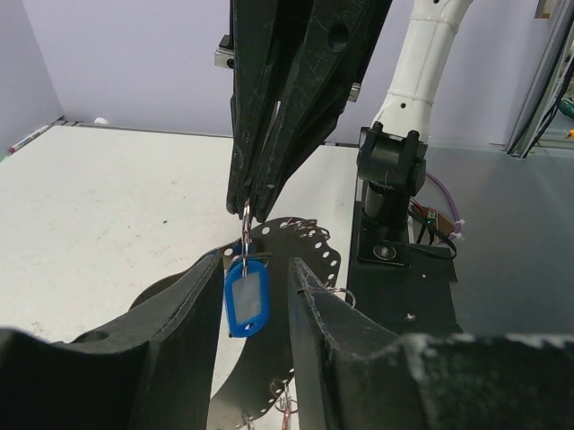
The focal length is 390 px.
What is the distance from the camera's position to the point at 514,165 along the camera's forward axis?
736 mm

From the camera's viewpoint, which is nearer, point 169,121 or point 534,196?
point 534,196

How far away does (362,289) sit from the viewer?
19.42 inches

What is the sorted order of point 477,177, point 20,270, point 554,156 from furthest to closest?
point 554,156 → point 477,177 → point 20,270

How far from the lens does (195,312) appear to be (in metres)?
0.093

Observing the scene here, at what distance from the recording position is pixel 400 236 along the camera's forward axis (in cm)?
56.8

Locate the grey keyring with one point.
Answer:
(304, 244)

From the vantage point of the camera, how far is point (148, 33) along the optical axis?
79.6 cm

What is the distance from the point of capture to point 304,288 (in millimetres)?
108

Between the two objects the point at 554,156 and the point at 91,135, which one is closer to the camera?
the point at 554,156

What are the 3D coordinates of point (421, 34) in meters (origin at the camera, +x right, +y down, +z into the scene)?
(0.156, -0.210, 0.459)

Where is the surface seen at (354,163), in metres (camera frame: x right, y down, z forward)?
(0.127, -0.097, 0.742)

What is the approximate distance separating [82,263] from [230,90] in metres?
0.486

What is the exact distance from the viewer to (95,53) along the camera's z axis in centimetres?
84.4

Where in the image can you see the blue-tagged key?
(247, 300)

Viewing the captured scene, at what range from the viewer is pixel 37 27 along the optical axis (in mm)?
832

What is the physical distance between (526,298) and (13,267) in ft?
2.235

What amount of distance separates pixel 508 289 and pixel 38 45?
40.89 inches

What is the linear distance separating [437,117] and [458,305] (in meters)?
0.448
